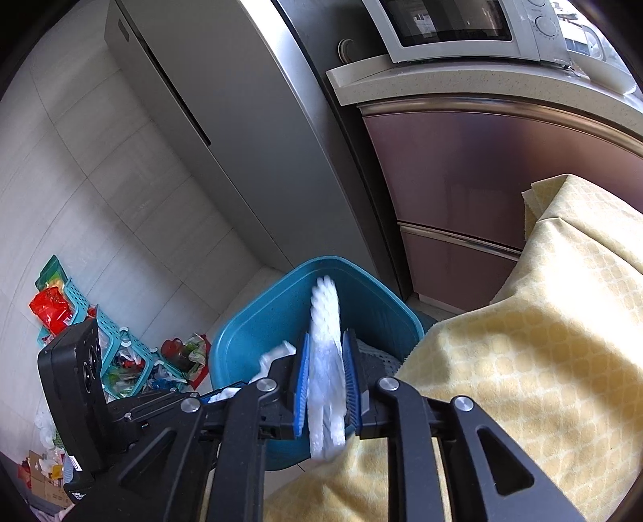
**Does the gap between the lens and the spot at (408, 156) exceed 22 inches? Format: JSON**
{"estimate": false}

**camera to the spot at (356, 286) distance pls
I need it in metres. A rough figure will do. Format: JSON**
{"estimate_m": 0.26}

